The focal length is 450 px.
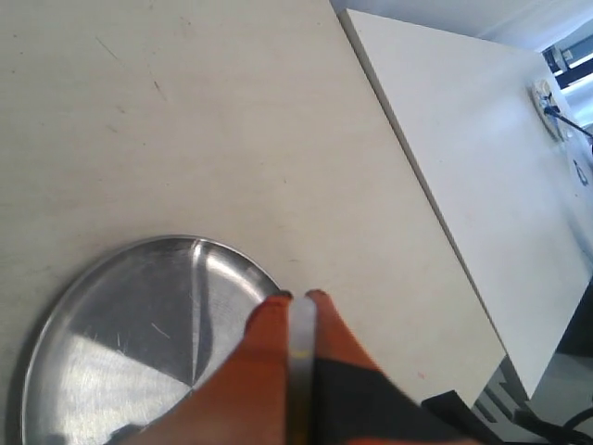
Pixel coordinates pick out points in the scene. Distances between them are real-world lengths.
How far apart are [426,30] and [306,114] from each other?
2.003ft

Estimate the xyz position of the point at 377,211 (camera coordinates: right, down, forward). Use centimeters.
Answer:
(12.2, 1.5, 67.7)

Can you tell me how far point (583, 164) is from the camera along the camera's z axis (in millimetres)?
1626

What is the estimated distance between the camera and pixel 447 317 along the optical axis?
27.12 inches

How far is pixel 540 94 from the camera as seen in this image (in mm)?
1586

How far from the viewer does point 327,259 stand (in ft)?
1.848

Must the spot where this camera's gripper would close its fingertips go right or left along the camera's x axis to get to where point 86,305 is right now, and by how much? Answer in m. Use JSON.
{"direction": "left", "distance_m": 0.160}

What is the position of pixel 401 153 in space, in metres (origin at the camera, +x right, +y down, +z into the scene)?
(0.186, -0.085, 0.798)

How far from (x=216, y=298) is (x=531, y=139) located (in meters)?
1.204

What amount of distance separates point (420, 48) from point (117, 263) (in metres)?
0.875

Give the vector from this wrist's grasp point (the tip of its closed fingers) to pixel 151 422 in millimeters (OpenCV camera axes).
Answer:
(-111, 136, 230)

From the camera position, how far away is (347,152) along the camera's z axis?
0.687m

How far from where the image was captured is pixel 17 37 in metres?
0.411

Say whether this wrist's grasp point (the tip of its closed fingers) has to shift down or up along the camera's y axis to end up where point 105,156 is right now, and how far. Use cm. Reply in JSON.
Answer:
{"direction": "up", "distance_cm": 7.4}

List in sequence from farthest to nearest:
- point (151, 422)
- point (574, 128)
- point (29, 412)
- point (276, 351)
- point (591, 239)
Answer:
point (574, 128) → point (591, 239) → point (151, 422) → point (29, 412) → point (276, 351)

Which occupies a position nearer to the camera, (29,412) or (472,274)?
(29,412)

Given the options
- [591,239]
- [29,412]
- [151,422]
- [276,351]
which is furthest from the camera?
[591,239]

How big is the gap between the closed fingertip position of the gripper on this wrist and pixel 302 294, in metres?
0.400

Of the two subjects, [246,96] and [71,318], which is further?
[246,96]

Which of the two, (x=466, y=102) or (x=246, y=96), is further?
(x=466, y=102)

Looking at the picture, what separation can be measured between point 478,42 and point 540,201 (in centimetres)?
51.0

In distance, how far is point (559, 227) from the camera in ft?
3.898

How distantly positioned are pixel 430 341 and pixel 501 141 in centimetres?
70.6

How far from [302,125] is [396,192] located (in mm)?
202

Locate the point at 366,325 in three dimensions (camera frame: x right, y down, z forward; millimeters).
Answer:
(88, 153, 563)

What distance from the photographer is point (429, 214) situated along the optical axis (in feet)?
2.549

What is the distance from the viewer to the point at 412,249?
70.0 cm
